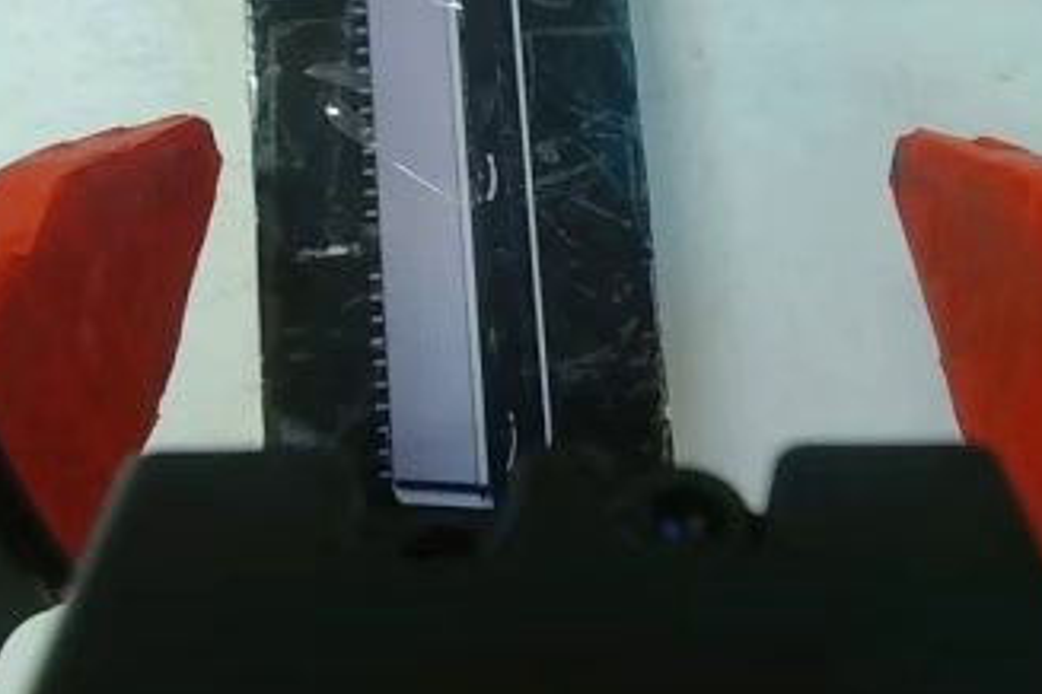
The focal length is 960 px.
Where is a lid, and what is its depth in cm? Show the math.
Position in the image: (434, 176)
Endpoints: (262, 159), (641, 143)
Size in pixels = √((641 − 262)² + (159 − 143)²) = 379 px
True size ≈ 5.2 cm
Depth = focal length × true size ÷ size in pixels = 960 × 5.2 ÷ 379 = 13.2 cm
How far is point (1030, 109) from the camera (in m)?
0.176
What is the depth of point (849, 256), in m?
0.167
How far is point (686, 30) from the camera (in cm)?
16.9
